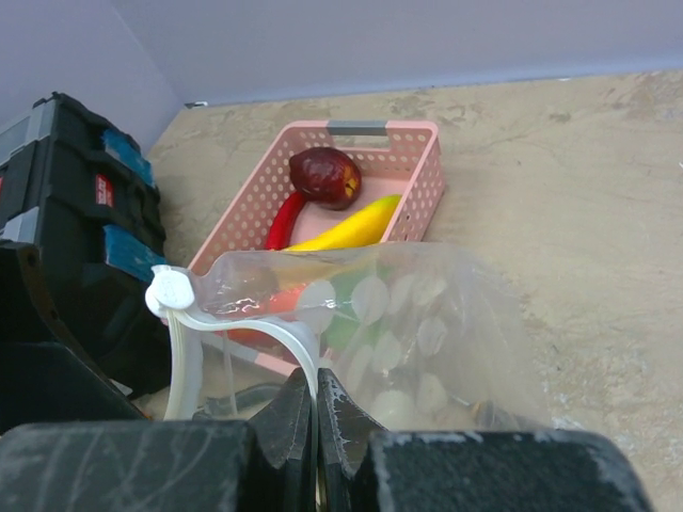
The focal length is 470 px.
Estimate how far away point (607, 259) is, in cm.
41.1
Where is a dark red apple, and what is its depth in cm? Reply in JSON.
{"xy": [327, 178], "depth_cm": 53.4}
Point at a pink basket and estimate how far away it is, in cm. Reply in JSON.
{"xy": [398, 165], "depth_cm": 54.5}
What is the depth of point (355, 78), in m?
0.718
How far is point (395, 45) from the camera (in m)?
0.643
